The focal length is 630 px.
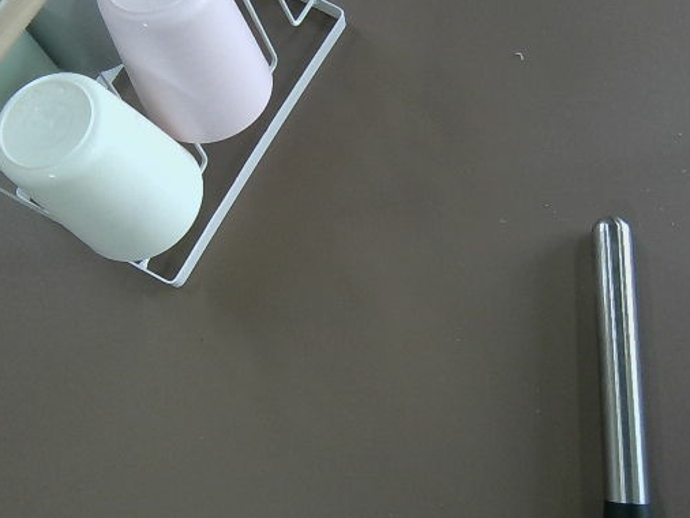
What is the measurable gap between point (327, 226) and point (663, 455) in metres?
0.255

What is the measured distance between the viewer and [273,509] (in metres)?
0.394

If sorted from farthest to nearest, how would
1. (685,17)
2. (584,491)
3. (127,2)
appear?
(685,17)
(584,491)
(127,2)

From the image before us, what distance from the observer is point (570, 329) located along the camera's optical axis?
0.401 metres

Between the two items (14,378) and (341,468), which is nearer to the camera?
(341,468)

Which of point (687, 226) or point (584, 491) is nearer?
point (584, 491)

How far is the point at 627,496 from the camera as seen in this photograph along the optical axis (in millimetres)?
358

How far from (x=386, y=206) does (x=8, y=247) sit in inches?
10.31

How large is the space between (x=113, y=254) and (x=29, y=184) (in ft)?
0.229

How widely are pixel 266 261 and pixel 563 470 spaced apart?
0.231 meters

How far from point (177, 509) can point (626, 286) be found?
0.310m

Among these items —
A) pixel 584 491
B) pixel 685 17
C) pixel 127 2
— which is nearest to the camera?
pixel 127 2

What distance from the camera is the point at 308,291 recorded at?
0.423 m

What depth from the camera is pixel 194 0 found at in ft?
0.960

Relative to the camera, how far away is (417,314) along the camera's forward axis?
16.23 inches

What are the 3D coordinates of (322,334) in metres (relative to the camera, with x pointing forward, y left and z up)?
(0.415, 0.014, -0.049)

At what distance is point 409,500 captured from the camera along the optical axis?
0.388 meters

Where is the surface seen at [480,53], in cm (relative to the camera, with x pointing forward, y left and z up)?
(44.9, -9.8, 14.8)

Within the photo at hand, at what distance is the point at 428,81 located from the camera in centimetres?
44.8

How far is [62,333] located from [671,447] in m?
0.396

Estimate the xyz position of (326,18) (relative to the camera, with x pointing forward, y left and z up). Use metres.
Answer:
(0.465, 0.013, 0.177)

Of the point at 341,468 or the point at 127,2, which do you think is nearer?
the point at 127,2

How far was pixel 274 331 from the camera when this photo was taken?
0.419 m
